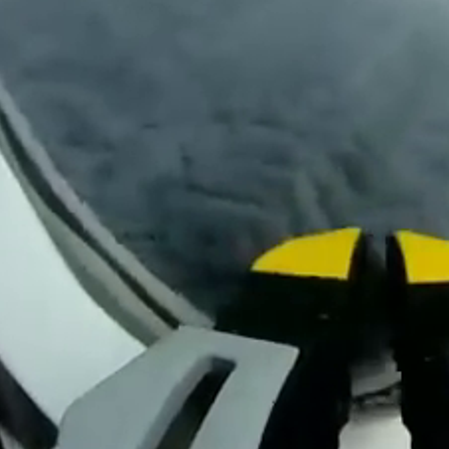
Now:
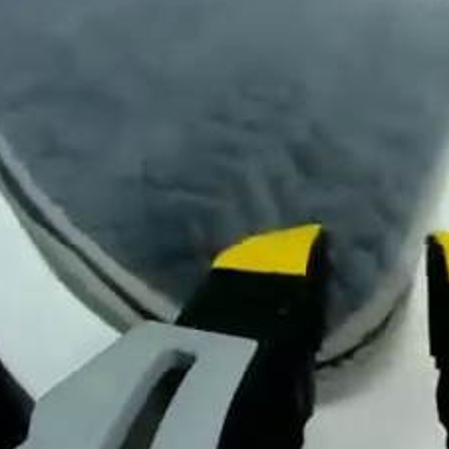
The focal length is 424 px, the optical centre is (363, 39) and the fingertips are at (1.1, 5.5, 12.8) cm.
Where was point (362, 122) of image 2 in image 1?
[403, 138]
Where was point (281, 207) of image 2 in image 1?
[330, 221]
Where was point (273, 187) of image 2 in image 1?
[320, 200]
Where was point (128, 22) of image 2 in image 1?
out of view
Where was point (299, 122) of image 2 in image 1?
[342, 130]
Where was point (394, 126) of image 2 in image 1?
[432, 145]
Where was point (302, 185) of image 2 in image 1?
[352, 201]
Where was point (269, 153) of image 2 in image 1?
[312, 161]
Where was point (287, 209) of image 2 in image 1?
[335, 223]
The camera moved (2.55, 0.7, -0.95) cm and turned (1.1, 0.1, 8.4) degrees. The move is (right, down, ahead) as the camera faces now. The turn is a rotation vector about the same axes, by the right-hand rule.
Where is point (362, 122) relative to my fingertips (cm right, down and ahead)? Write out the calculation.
Match in image 1: (403, 138)
Lens distortion: small
Corrected for the turn = (403, 138) rotated by (-1.1, -0.1, -8.4) degrees = (417, 140)
Disparity in x = 417 - 362 = 55 px
Pixels from centre = 417 - 363 = 54 px
Depth = (focal length × move right - pixels from centre × move ahead) / disparity = (424 × 2.55 - 54 × (-0.95)) / 55 = (1081.2 - (-51.3)) / 55 = 1132.5 / 55 = 20.6 cm
Right of the camera = (x - centre x) × depth / focal length = (362 - 363) × 20.6 / 424 = 0.0 cm
Down from the camera = (y - centre y) × depth / focal length = (122 - 39) × 20.6 / 424 = 4.0 cm
From the fingertips = (right, down, depth) - fingertips = (0.0, 4.0, 20.6) - (1.1, 5.5, 12.8) = (-1.1, -1.5, 7.8) cm
Is that point where the fingertips would close? no
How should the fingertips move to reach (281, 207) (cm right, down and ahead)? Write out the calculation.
Match in image 1: (330, 221)
Lens distortion: significant, but it mostly cancels in the depth
Corrected for the turn = (330, 221) rotated by (-1.1, -0.1, -8.4) degrees = (357, 234)
Disparity in x = 357 - 281 = 76 px
Pixels from centre = 357 - 363 = -6 px
Depth = (focal length × move right - pixels from centre × move ahead) / disparity = (424 × 2.55 - (-6) × (-0.95)) / 76 = (1081.2 - 5.7) / 76 = 1075.5 / 76 = 14.2 cm
Right of the camera ≈ -2.9 cm
Down from the camera ≈ 6.0 cm
From the fingertips = (right, down, depth) - fingertips = (-2.9, 6.0, 14.2) - (1.1, 5.5, 12.8) = (-4.0, 0.5, 1.4) cm
Is that point where the fingertips would close? maybe
